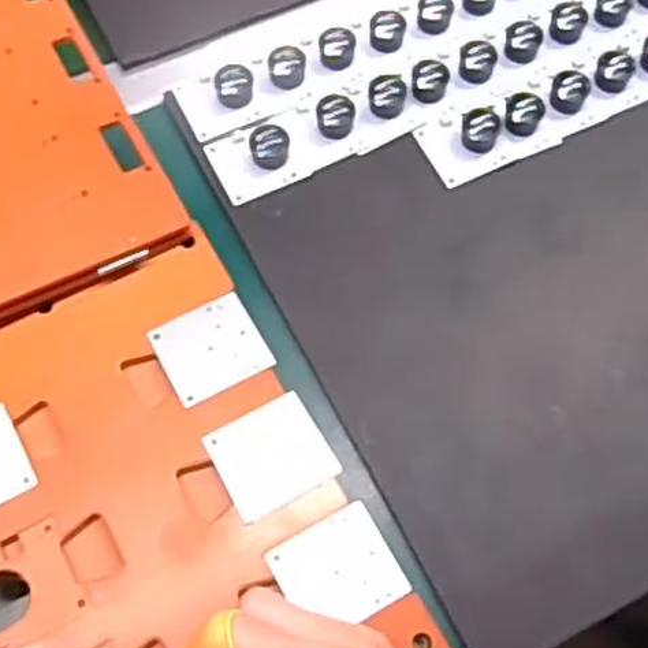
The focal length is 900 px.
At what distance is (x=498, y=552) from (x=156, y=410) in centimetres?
17.3

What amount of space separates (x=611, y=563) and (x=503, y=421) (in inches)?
3.24

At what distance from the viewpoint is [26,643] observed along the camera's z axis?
0.369 m

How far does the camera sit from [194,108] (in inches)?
20.62

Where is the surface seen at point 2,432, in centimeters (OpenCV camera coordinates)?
(-14.5, 4.9, 40.6)

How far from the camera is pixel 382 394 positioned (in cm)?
45.1

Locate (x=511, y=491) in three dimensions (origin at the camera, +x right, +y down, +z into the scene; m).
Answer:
(0.091, 0.081, 0.433)

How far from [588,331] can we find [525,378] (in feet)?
0.137

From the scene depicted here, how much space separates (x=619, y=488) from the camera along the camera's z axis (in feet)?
1.418

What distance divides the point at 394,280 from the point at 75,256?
0.537 ft

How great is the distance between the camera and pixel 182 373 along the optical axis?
42.3cm

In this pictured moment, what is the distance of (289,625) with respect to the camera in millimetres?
335

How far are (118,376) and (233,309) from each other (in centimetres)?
6.3

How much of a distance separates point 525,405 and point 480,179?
5.35 inches

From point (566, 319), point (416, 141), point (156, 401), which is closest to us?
point (156, 401)

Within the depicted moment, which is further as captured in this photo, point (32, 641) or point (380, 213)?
point (380, 213)

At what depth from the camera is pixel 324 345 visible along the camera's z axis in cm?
46.1

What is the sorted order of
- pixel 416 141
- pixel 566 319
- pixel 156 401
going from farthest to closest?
pixel 416 141 > pixel 566 319 > pixel 156 401

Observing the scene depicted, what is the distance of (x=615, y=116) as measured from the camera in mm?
531

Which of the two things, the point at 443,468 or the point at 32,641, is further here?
the point at 443,468

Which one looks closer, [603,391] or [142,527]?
[142,527]

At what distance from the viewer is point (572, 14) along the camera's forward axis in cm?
54.1

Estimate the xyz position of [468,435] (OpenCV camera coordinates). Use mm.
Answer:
(71, 55, 444)
